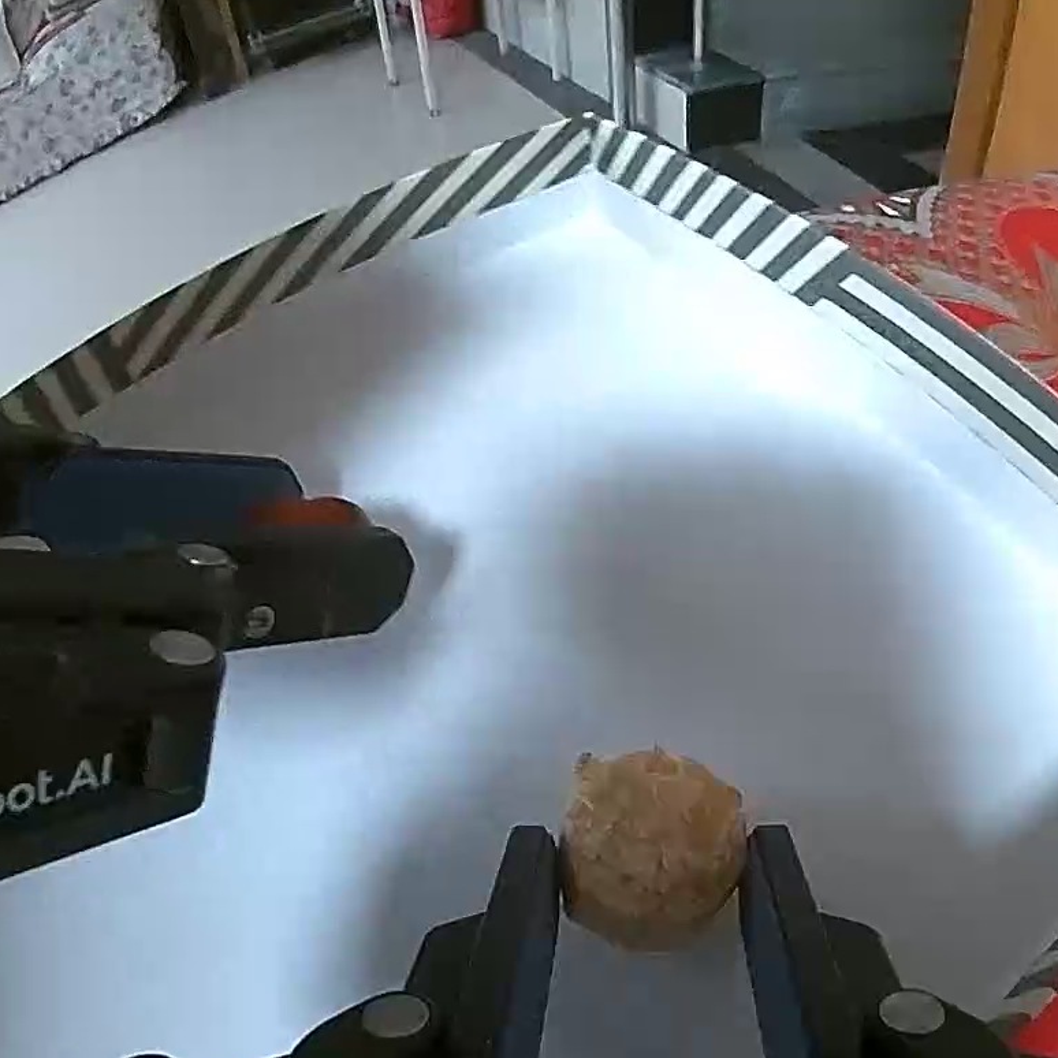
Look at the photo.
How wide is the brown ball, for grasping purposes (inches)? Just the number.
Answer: 1.0
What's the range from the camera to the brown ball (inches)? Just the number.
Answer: 4.4
